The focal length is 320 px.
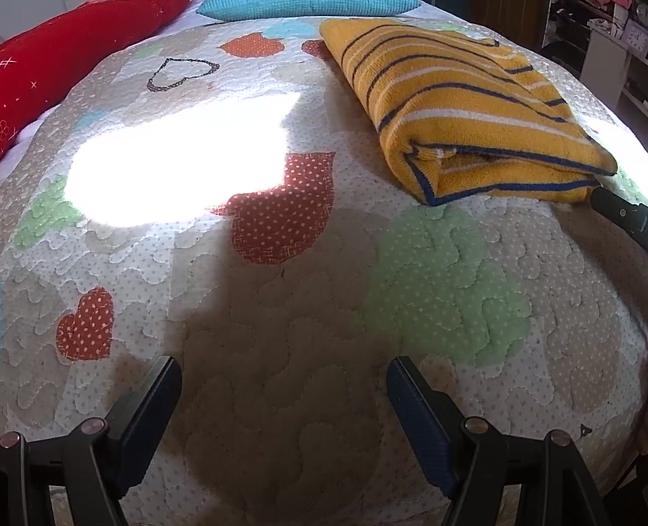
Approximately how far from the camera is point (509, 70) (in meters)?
0.215

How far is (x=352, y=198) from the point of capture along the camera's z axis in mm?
178

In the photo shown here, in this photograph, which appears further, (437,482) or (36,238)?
(36,238)

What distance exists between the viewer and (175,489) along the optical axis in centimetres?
9.1

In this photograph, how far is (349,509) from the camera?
0.092m

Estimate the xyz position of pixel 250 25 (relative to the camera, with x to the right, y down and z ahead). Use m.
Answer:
(-0.114, -0.422, 0.438)

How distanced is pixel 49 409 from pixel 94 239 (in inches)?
4.48

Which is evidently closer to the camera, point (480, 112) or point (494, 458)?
point (494, 458)

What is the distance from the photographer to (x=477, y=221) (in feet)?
0.556

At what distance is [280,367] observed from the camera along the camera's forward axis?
123 millimetres

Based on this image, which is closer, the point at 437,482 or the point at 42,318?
the point at 437,482

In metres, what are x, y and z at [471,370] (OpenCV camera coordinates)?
(0.064, 0.045, 0.121)

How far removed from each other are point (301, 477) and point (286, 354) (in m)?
0.050

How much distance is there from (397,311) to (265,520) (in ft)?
0.336

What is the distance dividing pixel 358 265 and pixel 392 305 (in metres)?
0.026

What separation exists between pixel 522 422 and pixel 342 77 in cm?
32.4

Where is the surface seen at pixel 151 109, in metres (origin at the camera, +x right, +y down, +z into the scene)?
(-0.180, -0.169, 0.279)

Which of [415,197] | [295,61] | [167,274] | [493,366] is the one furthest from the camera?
[295,61]

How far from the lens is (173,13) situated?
0.679 m

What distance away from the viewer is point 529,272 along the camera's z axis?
0.149 meters

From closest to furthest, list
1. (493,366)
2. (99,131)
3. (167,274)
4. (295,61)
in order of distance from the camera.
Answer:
(493,366)
(167,274)
(99,131)
(295,61)

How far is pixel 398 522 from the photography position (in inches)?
3.48

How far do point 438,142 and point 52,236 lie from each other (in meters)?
0.265
